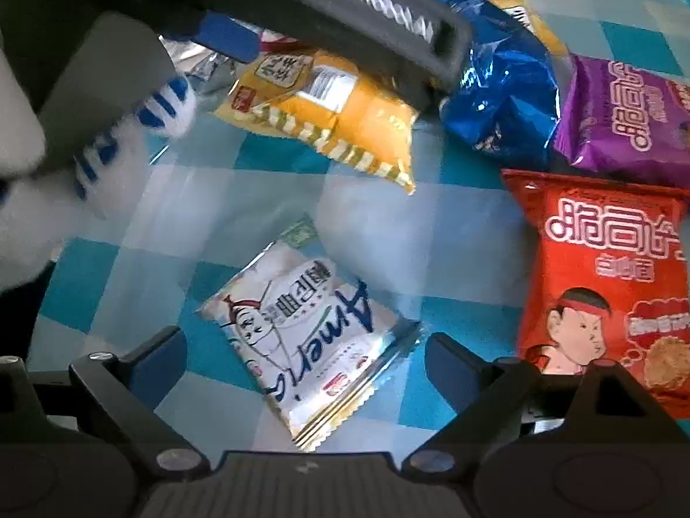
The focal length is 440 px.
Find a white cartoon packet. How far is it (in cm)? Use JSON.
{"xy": [305, 325], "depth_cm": 17.6}
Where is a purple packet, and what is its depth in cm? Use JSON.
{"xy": [630, 123], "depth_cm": 15.6}
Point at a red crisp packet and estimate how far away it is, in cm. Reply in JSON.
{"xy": [610, 269], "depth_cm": 13.3}
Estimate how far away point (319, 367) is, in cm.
17.0
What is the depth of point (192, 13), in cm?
10.8
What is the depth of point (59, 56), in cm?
9.1
